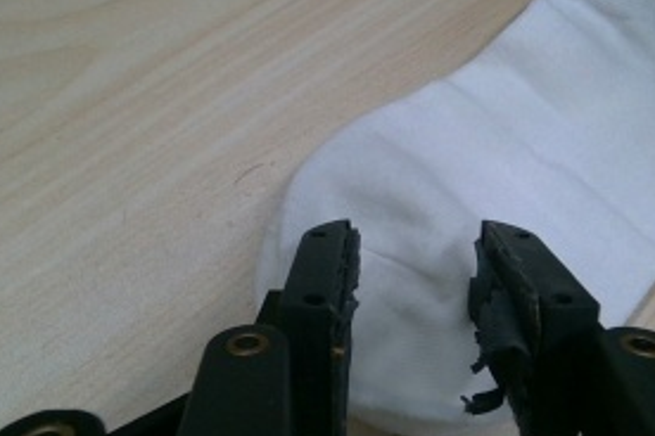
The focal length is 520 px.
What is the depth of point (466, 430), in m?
0.114
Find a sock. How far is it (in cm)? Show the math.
Position in the image: (584, 138)
Opposite edges: (439, 81), (632, 309)
Apparent size = √((632 - 439)² + (309 - 81)²) = 299 px
True size ≈ 8.3 cm
Distance = focal length · true size / apparent size = 520 · 8.3 / 299 = 14.4 cm
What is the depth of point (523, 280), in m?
0.078
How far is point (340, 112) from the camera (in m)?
0.150
